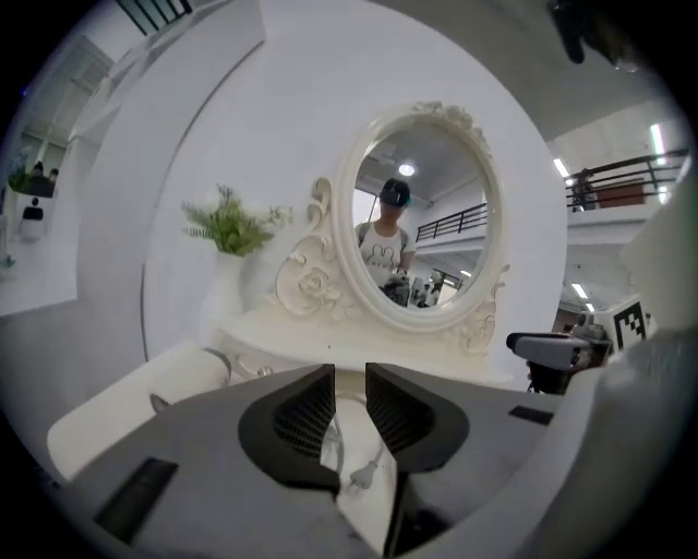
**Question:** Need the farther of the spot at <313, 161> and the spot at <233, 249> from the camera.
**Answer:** It's the spot at <313, 161>.

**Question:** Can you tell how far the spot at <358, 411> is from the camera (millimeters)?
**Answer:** It's roughly 261 millimeters from the lens.

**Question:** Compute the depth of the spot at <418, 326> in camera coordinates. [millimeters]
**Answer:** Around 392 millimeters.

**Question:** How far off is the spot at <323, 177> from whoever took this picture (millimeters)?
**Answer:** Roughly 327 millimeters from the viewpoint.

